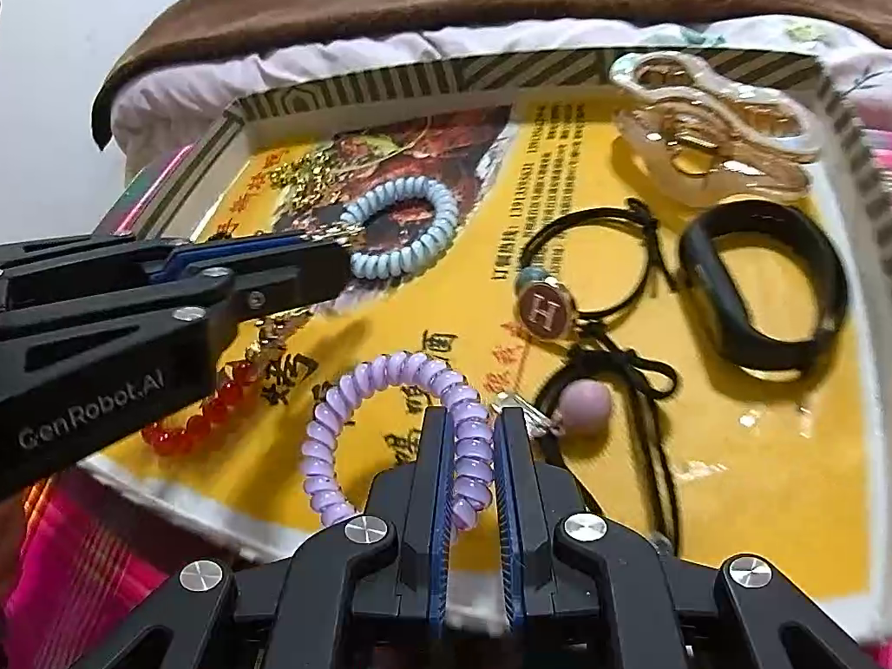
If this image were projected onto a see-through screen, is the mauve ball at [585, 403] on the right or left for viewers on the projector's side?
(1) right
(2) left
1
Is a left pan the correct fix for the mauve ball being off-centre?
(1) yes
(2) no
2
